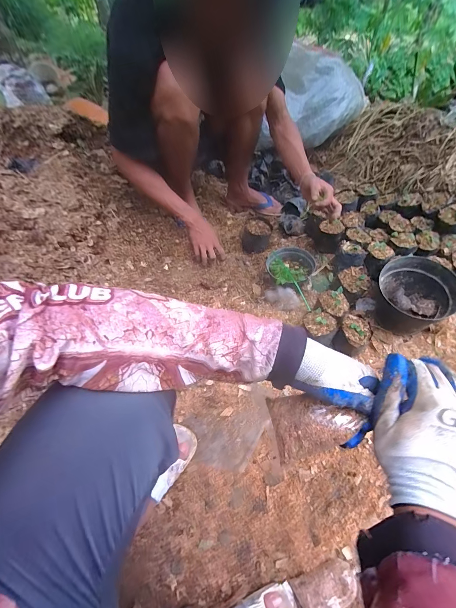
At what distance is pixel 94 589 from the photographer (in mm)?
303

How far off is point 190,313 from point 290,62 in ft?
3.980

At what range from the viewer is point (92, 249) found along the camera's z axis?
84.5 cm

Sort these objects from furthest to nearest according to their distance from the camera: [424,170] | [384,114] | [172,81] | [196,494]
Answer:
[384,114]
[424,170]
[172,81]
[196,494]

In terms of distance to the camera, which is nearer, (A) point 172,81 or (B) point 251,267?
(A) point 172,81

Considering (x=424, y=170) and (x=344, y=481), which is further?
(x=424, y=170)

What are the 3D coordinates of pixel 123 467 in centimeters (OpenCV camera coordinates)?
(-10.7, 17.3, 28.9)

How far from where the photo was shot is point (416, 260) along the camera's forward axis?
804mm

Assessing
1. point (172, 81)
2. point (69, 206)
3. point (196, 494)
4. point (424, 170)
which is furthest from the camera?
point (424, 170)

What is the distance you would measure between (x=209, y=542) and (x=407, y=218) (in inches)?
44.59

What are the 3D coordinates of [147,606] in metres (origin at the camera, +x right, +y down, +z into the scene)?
(-0.153, 0.577, 0.500)

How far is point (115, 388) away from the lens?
272 mm

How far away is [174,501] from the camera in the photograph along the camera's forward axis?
58.5 cm

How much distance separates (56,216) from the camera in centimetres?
79.4

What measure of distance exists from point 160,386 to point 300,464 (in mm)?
490

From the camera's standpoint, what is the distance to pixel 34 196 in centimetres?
78.7

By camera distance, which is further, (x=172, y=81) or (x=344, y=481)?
(x=172, y=81)

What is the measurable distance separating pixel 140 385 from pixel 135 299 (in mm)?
85

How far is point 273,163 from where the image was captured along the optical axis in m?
1.289

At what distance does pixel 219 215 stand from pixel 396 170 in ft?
2.460

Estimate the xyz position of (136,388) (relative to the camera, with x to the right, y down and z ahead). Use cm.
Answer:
(-8.9, 8.6, 28.0)

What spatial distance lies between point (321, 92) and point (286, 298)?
92.0 centimetres

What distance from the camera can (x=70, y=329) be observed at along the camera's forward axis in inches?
9.72
